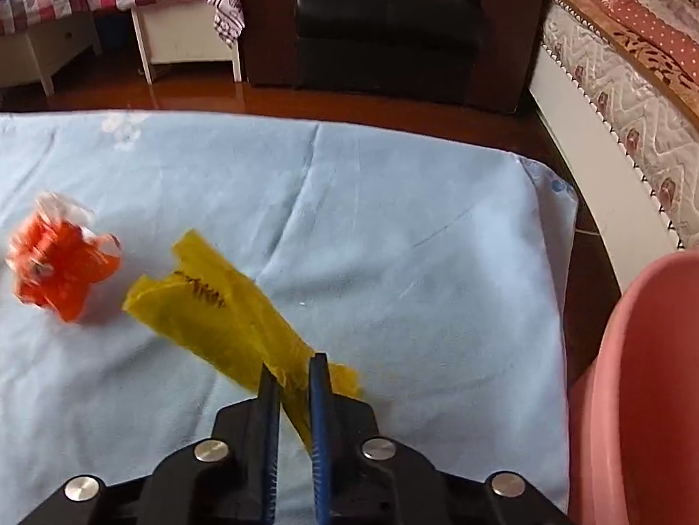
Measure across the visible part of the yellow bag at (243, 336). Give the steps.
Actual size: about 2.7 cm
Opposite edges: (218, 370), (270, 302)
Size in the image = sqrt((270 - 218)^2 + (370 - 302)^2) = 86 px
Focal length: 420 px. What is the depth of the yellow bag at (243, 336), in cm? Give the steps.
Depth = focal length * actual size / size in the image = 420 * 2.7 / 86 = 13.2 cm
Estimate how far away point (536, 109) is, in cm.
118.9
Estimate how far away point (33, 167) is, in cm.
27.8
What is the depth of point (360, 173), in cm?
24.4
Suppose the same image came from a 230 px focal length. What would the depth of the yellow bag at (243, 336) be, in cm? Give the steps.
Depth = focal length * actual size / size in the image = 230 * 2.7 / 86 = 7.2 cm
